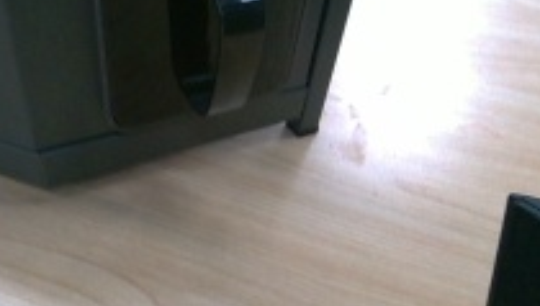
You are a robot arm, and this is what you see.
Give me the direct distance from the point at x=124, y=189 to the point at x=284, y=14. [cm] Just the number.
9.5
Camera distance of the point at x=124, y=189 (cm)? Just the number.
23.0
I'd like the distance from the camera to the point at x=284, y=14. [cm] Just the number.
21.2
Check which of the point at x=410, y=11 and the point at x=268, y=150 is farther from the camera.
point at x=410, y=11
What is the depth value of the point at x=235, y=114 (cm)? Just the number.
23.8
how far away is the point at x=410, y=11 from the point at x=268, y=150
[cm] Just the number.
17.5
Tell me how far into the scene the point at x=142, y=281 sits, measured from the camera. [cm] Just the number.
19.8
